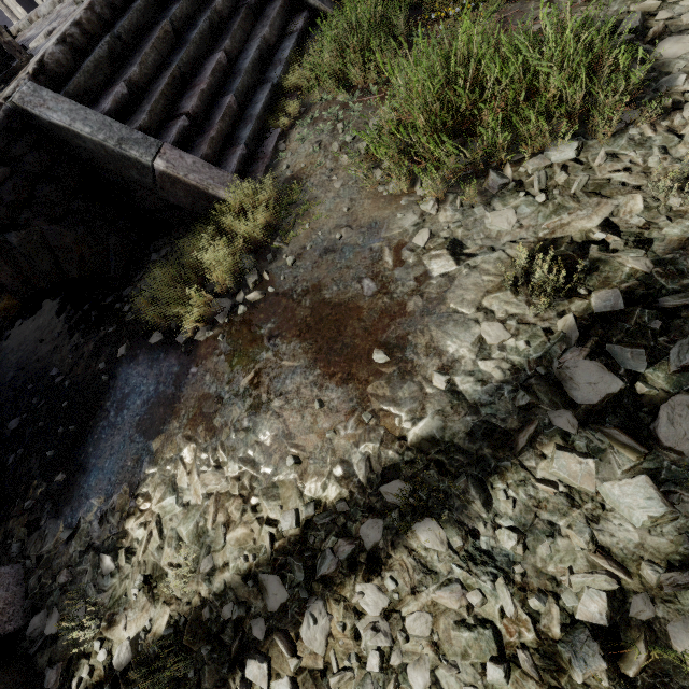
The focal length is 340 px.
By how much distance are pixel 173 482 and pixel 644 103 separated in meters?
4.34

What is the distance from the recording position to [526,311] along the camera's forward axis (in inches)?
83.0

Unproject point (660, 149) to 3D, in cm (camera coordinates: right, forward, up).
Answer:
(204, 223, 126)

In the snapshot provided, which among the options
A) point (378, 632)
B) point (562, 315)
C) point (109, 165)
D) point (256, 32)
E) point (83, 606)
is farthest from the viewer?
point (256, 32)

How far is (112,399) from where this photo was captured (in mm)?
3258

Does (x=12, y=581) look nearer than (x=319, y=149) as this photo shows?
Yes

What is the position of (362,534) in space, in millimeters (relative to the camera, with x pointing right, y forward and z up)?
(99, 1919, -1058)

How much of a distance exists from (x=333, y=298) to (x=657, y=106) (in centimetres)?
247

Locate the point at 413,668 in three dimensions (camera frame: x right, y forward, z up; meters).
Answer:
(0.32, 1.60, -1.50)

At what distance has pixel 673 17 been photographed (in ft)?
8.67

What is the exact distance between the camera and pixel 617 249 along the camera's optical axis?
206 centimetres

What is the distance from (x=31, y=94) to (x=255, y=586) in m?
4.48

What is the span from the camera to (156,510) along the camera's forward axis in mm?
2529

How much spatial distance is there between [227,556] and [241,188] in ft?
10.4

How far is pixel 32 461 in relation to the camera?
3324 millimetres

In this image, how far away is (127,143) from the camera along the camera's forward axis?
332cm

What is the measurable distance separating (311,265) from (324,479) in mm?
1763

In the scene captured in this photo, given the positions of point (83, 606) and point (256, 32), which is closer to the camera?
point (83, 606)

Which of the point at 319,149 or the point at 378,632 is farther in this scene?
the point at 319,149

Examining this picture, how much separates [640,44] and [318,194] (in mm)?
2771

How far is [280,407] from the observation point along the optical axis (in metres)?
2.50

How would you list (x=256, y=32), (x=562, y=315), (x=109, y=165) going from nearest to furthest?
(x=562, y=315) < (x=109, y=165) < (x=256, y=32)

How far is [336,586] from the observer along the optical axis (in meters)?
1.87
